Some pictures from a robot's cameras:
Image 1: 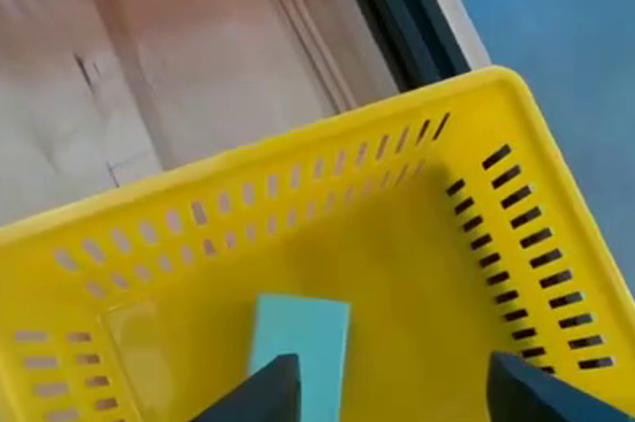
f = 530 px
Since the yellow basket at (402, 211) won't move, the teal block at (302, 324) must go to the right in the image to meet it.
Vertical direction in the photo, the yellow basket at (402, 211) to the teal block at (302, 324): down.
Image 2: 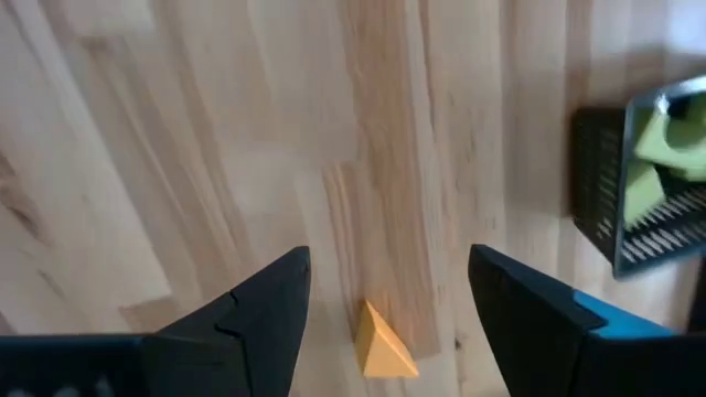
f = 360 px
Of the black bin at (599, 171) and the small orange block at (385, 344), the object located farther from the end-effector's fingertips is the black bin.
